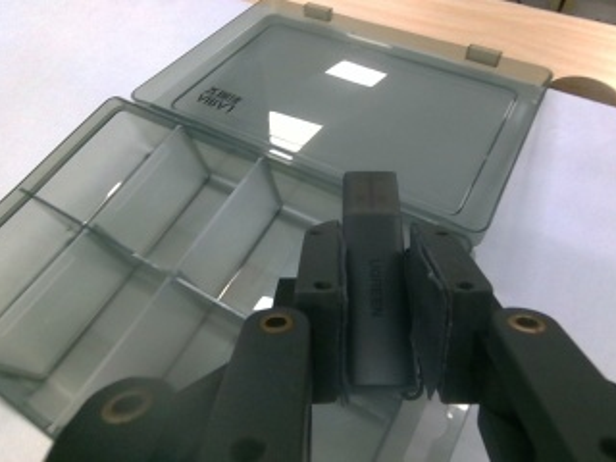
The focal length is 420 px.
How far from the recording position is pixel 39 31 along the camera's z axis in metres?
0.338

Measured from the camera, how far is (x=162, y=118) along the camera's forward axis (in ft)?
0.690

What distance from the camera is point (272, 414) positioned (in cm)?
5.1

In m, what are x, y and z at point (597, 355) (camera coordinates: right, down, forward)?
(0.119, 0.051, 0.162)

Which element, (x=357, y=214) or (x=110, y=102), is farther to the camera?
(x=110, y=102)

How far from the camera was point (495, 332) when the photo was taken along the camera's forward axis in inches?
2.52

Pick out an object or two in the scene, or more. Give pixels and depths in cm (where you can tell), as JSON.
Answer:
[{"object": "open organizer box", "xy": [124, 260]}, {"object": "dark stick-shaped block", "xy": [372, 280], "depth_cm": 9.5}]

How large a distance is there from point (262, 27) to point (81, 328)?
0.216 m

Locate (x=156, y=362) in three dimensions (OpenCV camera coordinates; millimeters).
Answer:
(-63, 55, 179)

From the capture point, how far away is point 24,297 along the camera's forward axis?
0.170 meters

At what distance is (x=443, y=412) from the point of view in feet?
0.432

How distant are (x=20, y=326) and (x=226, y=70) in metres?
0.178

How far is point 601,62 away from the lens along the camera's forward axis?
26.4 cm

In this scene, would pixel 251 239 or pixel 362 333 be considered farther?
pixel 251 239

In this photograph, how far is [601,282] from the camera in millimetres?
176

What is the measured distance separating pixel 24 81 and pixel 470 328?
13.90 inches

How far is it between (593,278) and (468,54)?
149mm

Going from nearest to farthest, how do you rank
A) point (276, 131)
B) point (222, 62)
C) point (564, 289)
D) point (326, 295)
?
point (326, 295)
point (564, 289)
point (276, 131)
point (222, 62)
